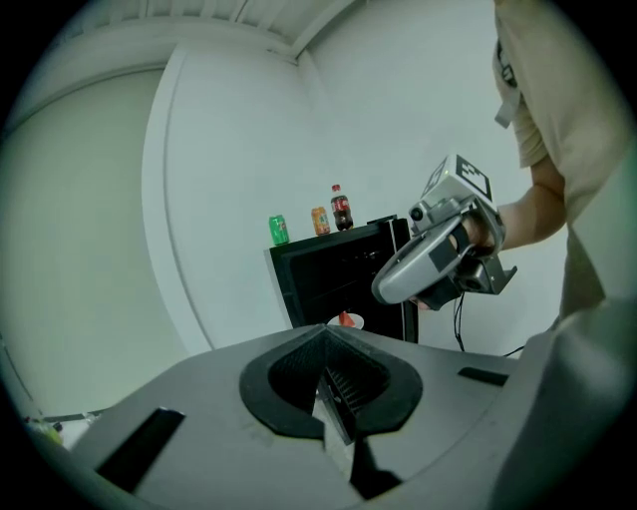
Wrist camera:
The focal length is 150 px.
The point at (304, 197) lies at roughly 80.3 cm from the camera.
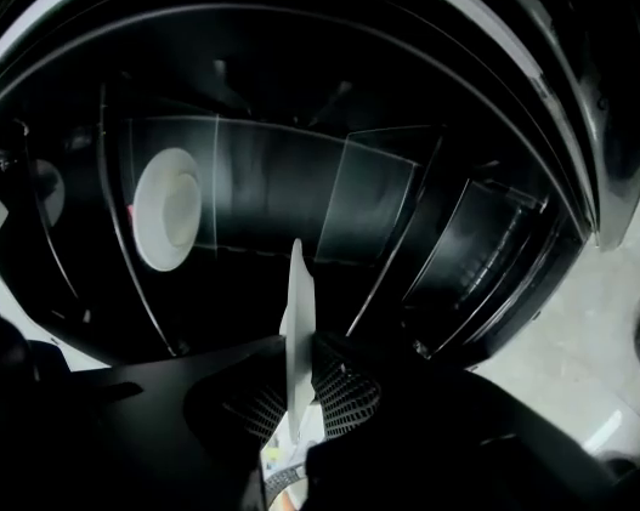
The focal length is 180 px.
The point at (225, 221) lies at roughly 33.2 cm from the camera.
